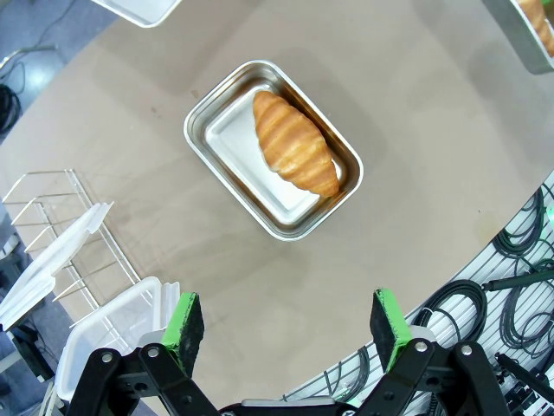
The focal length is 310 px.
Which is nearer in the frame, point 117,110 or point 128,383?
point 128,383

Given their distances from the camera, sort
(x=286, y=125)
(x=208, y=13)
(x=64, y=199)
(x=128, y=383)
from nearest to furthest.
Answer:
(x=128, y=383)
(x=286, y=125)
(x=208, y=13)
(x=64, y=199)

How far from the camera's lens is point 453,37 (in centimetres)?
36.0

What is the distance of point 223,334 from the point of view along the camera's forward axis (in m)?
0.403

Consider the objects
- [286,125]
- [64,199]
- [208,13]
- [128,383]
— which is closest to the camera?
[128,383]

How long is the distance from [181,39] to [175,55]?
2.5 cm

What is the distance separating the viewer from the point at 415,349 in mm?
87

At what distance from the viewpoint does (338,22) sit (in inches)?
14.27

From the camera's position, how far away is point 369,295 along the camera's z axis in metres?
0.396

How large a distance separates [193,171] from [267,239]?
0.414 feet

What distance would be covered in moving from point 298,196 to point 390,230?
0.129 m

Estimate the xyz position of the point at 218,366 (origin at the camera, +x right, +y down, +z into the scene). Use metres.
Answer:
(-0.084, 0.227, 0.408)

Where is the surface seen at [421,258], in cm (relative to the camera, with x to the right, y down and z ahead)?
(19.4, 6.8, 39.0)

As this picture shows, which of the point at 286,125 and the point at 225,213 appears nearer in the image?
the point at 286,125

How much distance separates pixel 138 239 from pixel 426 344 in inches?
15.11

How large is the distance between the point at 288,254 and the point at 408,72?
0.289m

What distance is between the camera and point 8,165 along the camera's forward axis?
384 mm

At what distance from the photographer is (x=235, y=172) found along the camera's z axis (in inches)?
14.96

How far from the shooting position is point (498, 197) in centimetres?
38.1

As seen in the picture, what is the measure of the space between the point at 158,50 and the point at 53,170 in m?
0.236

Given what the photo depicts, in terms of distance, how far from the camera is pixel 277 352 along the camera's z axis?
0.405 m

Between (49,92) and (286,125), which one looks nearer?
(286,125)

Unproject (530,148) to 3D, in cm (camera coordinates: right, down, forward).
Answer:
(39.9, -9.4, 37.3)
